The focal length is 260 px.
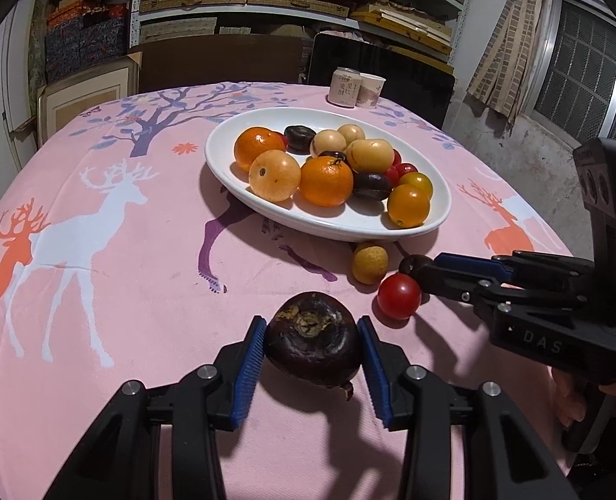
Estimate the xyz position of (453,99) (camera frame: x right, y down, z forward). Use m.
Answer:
(1.030, -1.091, 1.423)

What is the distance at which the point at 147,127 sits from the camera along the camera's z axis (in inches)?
12.36

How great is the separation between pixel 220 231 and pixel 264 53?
1.31 m

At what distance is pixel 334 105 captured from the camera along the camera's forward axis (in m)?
0.52

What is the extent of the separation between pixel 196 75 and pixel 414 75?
122.7cm

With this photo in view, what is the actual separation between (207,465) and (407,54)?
178.0 cm

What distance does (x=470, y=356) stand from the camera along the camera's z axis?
5.89 inches

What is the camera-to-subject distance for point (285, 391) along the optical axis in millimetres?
121

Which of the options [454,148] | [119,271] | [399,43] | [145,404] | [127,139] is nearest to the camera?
[145,404]

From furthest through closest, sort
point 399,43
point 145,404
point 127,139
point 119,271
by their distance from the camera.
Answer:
point 399,43 → point 127,139 → point 119,271 → point 145,404

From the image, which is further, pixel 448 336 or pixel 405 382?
pixel 448 336

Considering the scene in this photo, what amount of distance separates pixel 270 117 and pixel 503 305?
32.3 cm

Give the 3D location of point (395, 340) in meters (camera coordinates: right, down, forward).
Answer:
(0.056, 0.057, 0.152)

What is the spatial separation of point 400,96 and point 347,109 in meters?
1.11

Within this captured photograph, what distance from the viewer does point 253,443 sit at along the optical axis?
0.323 feet

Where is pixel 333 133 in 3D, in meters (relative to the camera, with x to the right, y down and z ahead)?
(0.027, -0.124, 0.257)

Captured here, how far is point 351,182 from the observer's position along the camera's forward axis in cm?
21.0

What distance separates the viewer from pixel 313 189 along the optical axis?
20.2 cm

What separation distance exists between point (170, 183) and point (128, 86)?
1198 millimetres

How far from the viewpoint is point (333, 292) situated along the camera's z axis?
0.564 ft

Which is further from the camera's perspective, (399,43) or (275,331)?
(399,43)

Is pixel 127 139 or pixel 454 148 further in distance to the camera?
pixel 454 148

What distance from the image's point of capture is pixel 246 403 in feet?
0.25
